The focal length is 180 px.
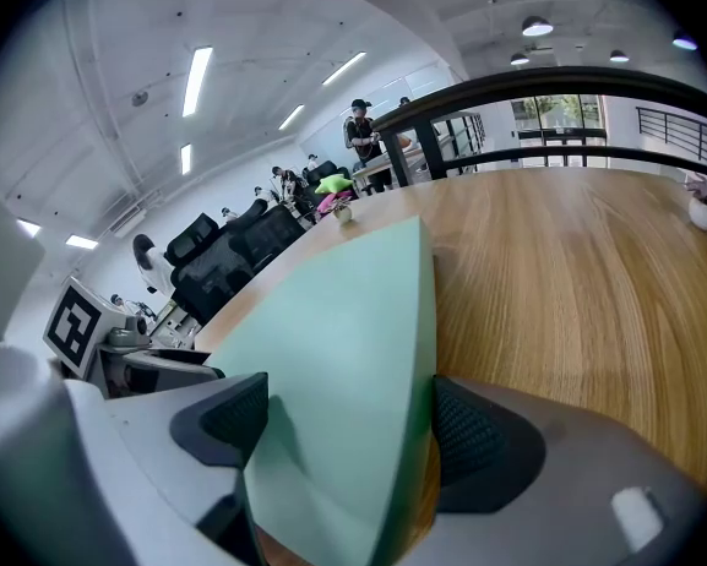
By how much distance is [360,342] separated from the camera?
0.097 meters

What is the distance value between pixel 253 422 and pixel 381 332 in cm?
7.6

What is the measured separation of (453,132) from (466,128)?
1285 millimetres

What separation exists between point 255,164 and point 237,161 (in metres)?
0.554

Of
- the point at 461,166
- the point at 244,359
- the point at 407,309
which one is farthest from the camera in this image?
the point at 461,166

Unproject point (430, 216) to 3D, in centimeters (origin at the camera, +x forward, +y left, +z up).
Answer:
(34.9, -15.8, 13.7)

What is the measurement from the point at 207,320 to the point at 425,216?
116.5 centimetres

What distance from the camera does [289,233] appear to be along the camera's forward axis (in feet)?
4.289

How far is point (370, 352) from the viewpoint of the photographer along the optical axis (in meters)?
0.090

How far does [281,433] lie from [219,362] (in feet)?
0.338

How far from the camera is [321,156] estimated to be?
547.5 cm

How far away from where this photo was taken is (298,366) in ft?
0.331

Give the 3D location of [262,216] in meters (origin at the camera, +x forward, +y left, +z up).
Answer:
(1.270, 0.686, 0.508)

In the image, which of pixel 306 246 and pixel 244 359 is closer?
pixel 244 359

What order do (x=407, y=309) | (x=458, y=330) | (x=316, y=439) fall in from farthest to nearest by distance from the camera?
(x=458, y=330) > (x=407, y=309) > (x=316, y=439)

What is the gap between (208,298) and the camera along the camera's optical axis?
882mm

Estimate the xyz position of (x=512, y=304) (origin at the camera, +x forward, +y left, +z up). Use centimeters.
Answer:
(14.1, -14.9, -2.0)

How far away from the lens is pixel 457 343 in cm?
14.4

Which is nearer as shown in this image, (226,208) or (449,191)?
(449,191)

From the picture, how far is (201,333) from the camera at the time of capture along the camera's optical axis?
44.5 centimetres

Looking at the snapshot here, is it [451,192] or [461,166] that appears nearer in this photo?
[451,192]

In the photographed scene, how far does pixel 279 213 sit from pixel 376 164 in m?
1.176

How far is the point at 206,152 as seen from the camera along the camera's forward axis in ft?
11.446
